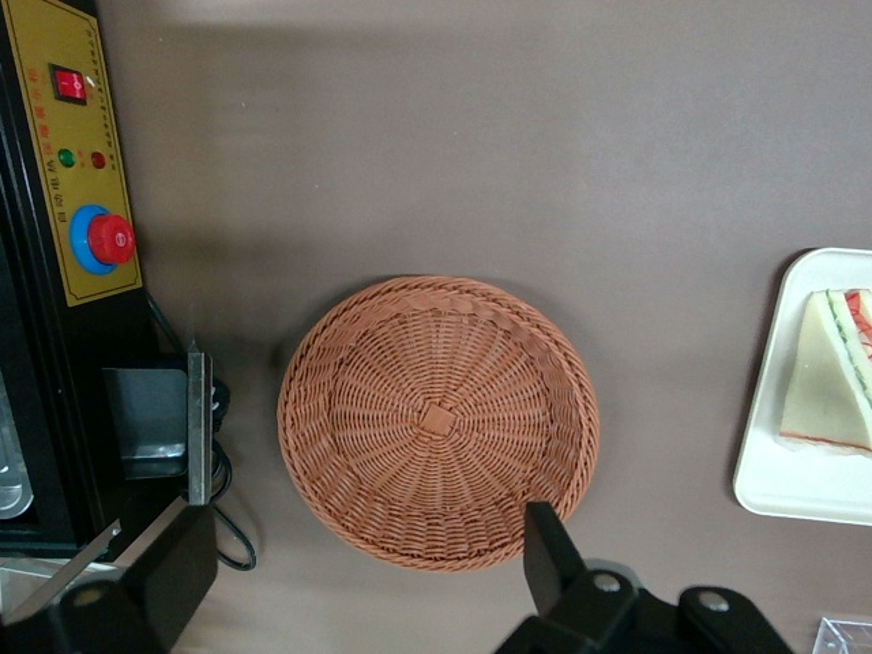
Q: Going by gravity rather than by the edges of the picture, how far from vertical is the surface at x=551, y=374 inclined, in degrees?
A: 26 degrees
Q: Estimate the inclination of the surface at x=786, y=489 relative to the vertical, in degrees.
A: 89 degrees
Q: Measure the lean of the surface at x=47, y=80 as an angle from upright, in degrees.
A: 2 degrees
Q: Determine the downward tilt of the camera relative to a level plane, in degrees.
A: 74 degrees
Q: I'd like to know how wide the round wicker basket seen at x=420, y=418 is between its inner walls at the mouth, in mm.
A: 273 mm
